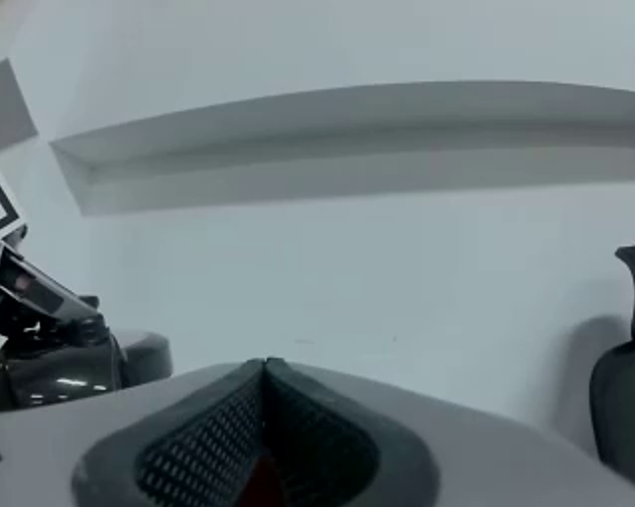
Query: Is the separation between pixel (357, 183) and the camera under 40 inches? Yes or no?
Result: yes
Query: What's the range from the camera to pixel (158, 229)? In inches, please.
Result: 24.6 inches
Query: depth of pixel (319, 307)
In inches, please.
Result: 22.8 inches
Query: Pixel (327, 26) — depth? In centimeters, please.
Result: 49.6 centimeters
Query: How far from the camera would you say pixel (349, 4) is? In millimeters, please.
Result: 503 millimeters
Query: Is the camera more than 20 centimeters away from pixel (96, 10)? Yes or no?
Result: yes
